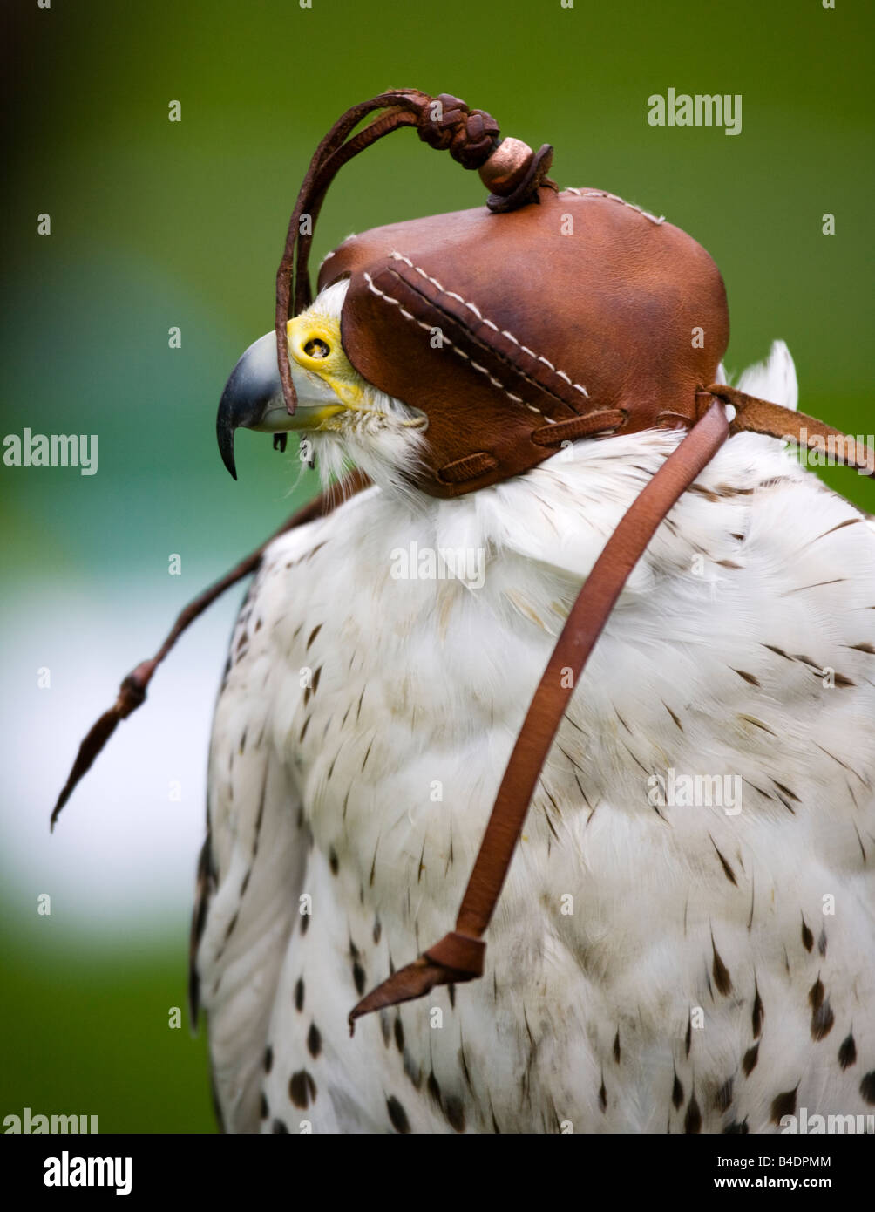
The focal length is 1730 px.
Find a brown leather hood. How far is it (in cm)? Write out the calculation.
Position in the image: (530, 326)
Opposite edges: (344, 337), (726, 319)
Span in pixels = sqrt((726 - 344)^2 + (337 - 319)^2) = 382 px
Real span: about 6.1 cm
Depth = focal length * real span / span in pixels = 1730 * 6.1 / 382 = 27.6 cm
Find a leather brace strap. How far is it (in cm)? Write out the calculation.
Position in the image: (548, 720)
Opposite edges: (354, 1025), (708, 400)
Span in pixels = sqrt((708 - 354)^2 + (1025 - 400)^2) = 718 px
Real span: about 10.8 cm
Depth = focal length * real span / span in pixels = 1730 * 10.8 / 718 = 26.0 cm
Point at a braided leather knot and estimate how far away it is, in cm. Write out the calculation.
Position in the image: (458, 130)
Opposite edges: (422, 109), (493, 151)
Span in pixels = sqrt((493 - 422)^2 + (151 - 109)^2) = 82 px
Real span: about 1.3 cm
Depth = focal length * real span / span in pixels = 1730 * 1.3 / 82 = 27.4 cm
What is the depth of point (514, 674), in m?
0.283
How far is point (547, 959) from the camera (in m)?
0.296
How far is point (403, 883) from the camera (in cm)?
30.6
